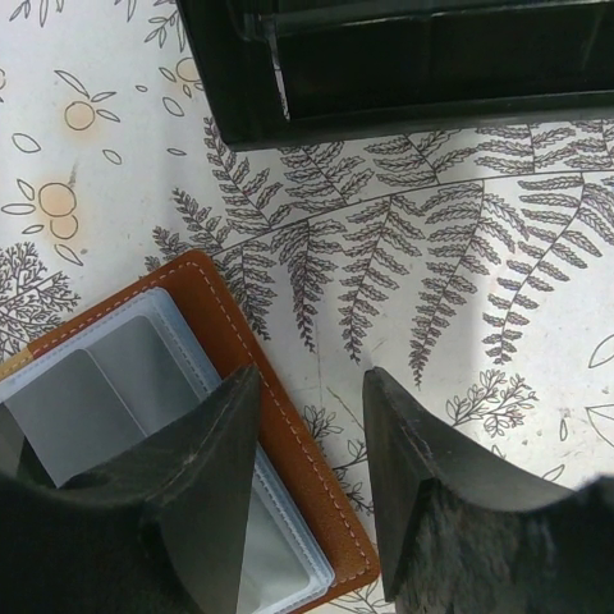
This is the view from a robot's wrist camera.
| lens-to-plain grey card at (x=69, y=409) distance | 15.1 cm |
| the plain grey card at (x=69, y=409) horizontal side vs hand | left |
